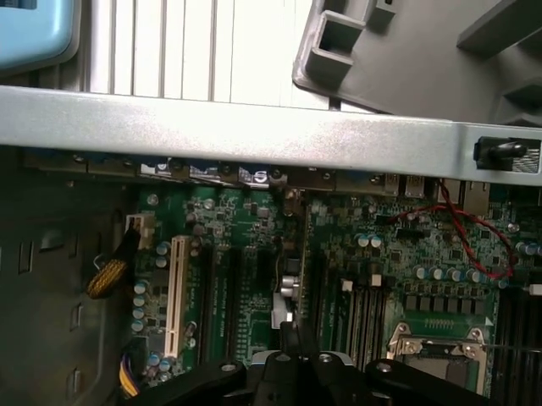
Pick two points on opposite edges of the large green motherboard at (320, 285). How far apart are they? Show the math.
True span ≈ 27.4 cm
Opposite edges: (136, 280), (501, 290)
Apparent span = √((501 − 136)² + (290 − 280)²) = 365 px
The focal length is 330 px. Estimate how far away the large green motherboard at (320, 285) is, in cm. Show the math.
Depth = focal length × true span ÷ apparent span = 330 × 27.4 ÷ 365 = 24.8 cm
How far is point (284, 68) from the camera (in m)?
0.26
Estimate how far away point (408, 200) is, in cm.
24.5
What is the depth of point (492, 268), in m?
0.25
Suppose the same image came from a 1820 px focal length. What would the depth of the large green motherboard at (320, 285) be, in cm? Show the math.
Depth = focal length × true span ÷ apparent span = 1820 × 27.4 ÷ 365 = 136.6 cm
